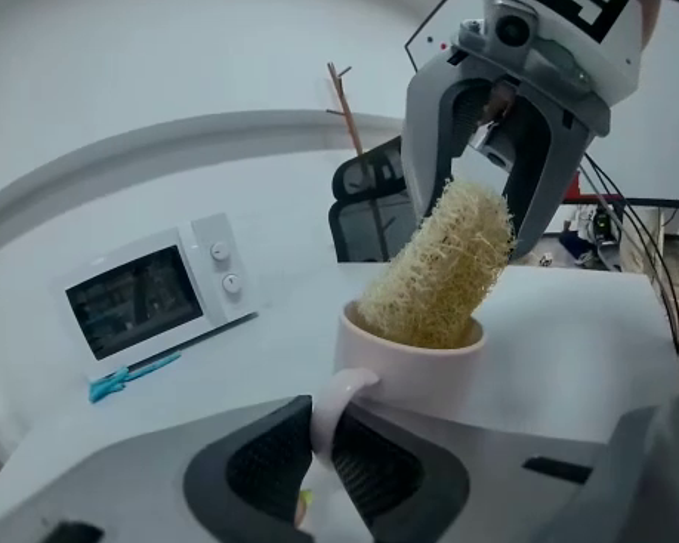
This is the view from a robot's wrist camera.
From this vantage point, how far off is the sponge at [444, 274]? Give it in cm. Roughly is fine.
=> 9 centimeters
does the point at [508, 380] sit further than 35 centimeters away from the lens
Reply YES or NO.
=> NO
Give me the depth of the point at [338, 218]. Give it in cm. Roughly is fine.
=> 92 centimeters
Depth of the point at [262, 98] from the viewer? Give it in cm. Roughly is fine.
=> 80 centimeters
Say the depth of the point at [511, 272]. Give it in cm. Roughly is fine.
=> 36 centimeters
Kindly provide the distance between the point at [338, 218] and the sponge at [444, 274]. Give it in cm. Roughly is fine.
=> 86 centimeters
